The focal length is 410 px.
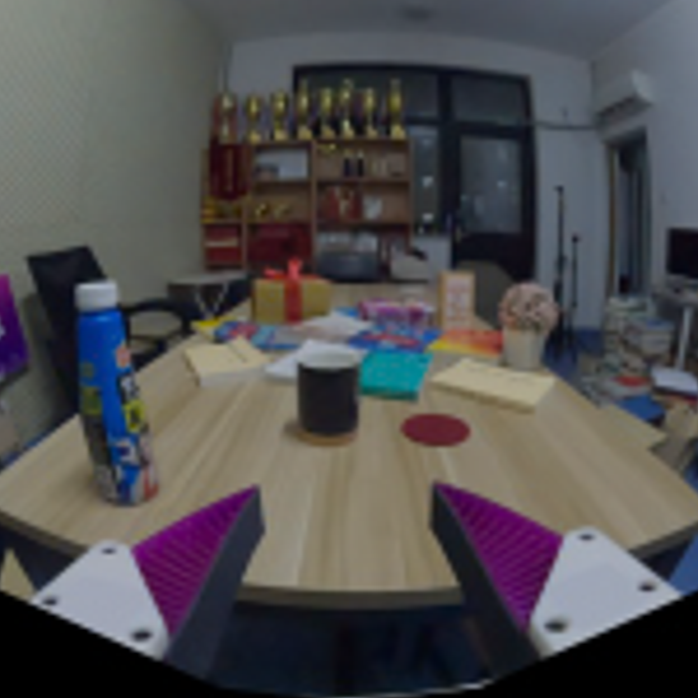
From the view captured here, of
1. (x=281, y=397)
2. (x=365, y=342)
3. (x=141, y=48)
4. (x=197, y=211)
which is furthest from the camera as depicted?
(x=197, y=211)

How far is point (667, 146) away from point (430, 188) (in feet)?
7.627

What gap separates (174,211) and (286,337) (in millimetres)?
2444

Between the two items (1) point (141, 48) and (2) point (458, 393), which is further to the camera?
(1) point (141, 48)

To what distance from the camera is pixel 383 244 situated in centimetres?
349.0

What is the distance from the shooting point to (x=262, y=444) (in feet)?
1.559

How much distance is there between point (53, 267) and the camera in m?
1.307

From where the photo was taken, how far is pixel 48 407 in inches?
61.38

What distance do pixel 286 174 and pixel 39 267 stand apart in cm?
258.2

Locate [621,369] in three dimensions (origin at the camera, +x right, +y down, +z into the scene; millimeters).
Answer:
(1648, 144, 2060)

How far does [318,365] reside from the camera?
466mm

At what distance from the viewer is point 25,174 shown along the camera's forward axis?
123.0 centimetres

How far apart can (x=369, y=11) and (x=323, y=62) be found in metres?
0.732

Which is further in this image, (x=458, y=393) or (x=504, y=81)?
(x=504, y=81)

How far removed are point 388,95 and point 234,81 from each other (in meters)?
1.521

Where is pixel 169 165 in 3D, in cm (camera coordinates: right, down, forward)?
(-135.6, -137.1, 262.4)

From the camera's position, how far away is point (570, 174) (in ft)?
11.410

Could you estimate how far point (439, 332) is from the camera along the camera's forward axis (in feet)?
3.068

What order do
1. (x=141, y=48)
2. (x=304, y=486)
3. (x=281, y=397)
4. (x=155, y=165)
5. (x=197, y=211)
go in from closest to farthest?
(x=304, y=486), (x=281, y=397), (x=141, y=48), (x=155, y=165), (x=197, y=211)

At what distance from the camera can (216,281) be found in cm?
292.8

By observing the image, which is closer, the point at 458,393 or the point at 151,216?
the point at 458,393

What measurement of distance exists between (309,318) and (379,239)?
2.526 metres

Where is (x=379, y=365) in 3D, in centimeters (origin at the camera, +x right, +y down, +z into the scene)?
(5.2, 2.8, 70.1)
